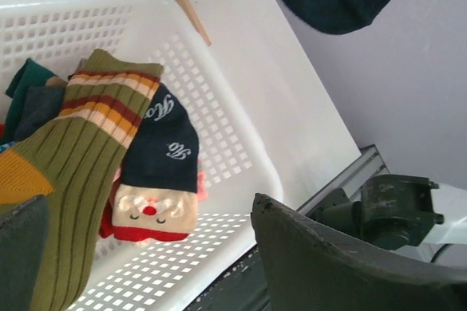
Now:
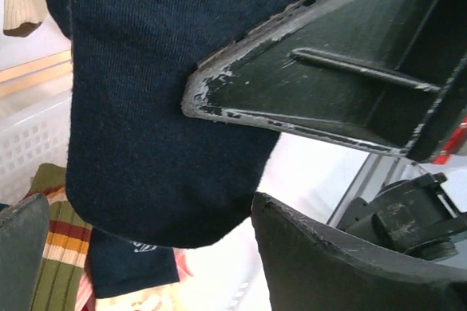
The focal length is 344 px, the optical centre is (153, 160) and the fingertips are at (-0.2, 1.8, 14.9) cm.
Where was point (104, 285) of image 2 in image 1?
[132, 174]
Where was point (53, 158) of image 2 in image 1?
[111, 47]
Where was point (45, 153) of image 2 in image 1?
[107, 40]
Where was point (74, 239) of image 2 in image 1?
[126, 121]
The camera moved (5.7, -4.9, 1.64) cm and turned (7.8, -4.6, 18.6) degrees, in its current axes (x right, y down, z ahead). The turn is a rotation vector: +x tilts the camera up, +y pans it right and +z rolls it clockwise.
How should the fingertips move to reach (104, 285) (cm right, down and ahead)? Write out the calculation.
Same point in image 1: (132, 174)
Lens distortion: small
Corrected for the turn = (132, 174) rotated by (-7.8, 4.6, -18.6) degrees = (172, 222)
Parallax in x = 172 − 104 = 68 px
Pixels from centre = 172 − 153 = 19 px
Depth = (focal length × move right − pixels from centre × move ahead) / parallax = (344 × 5.7 − 19 × 1.64) / 68 = (1960.8 − 31.16) / 68 = 1929.64 / 68 = 28.4 cm
Right of the camera = (x − centre x) × depth / focal length = (104 − 153) × 28.4 / 344 = -4.0 cm
Down from the camera = (y − centre y) × depth / focal length = (285 − 160) × 28.4 / 344 = 10.3 cm
Offset = (right, down, depth) − fingertips = (-4.0, 10.3, 28.4) − (-0.2, 1.8, 14.9) = (-3.8, 8.5, 13.5) cm
Between the fingers? no
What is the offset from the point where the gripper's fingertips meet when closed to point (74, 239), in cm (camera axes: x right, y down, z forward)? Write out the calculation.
Same point in image 1: (126, 121)
Lens distortion: small
Corrected for the turn = (126, 121) rotated by (-7.8, 4.6, -18.6) degrees = (150, 173)
Parallax in x = 150 − 74 = 76 px
Pixels from centre = 150 − 153 = -3 px
Depth = (focal length × move right − pixels from centre × move ahead) / parallax = (344 × 5.7 − (-3) × 1.64) / 76 = (1960.8 − (-4.92)) / 76 = 1965.72 / 76 = 25.9 cm
Right of the camera = (x − centre x) × depth / focal length = (74 − 153) × 25.9 / 344 = -5.9 cm
Down from the camera = (y − centre y) × depth / focal length = (239 − 160) × 25.9 / 344 = 5.9 cm
Offset = (right, down, depth) − fingertips = (-5.9, 5.9, 25.9) − (-0.2, 1.8, 14.9) = (-5.7, 4.1, 11.0) cm
Between the fingers? no
